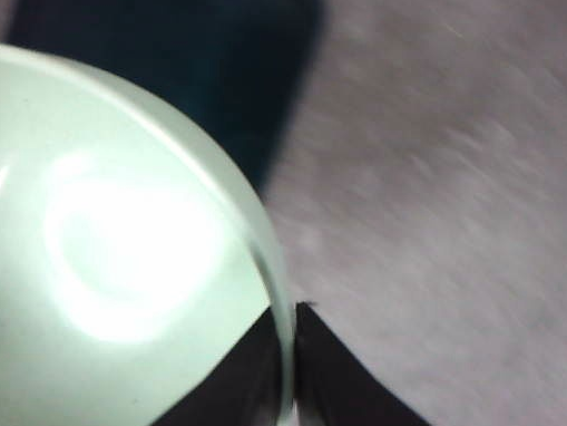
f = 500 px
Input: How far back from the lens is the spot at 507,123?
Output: 26 centimeters.
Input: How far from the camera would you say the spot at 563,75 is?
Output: 25 centimeters.
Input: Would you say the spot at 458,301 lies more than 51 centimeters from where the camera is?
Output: No.
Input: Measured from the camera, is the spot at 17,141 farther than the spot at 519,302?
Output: No.
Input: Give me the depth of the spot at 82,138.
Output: 14 centimeters.
